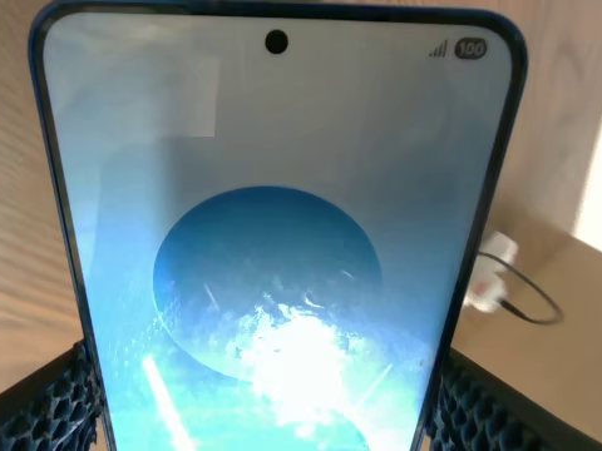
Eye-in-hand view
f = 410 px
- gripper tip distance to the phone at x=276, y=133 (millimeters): 56
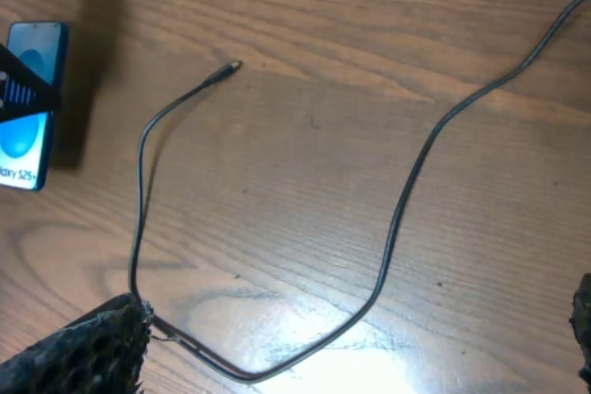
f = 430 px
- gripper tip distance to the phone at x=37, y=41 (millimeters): 436
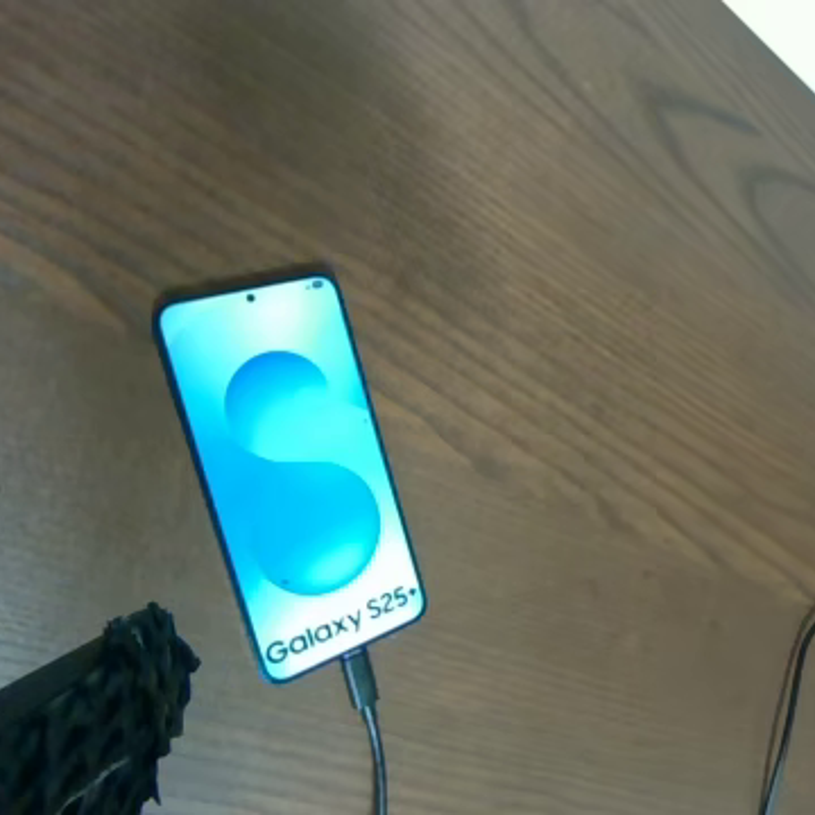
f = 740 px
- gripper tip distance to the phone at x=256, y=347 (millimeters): 233
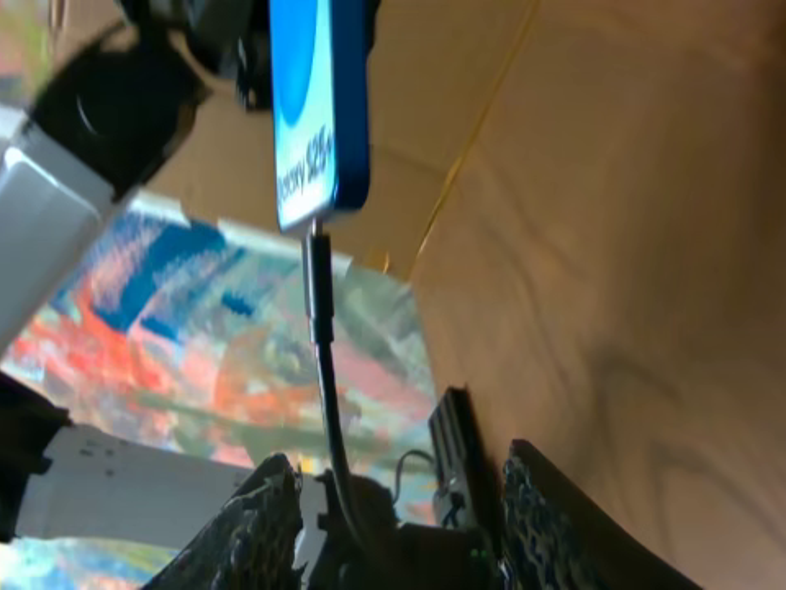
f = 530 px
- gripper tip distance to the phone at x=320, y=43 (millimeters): 93
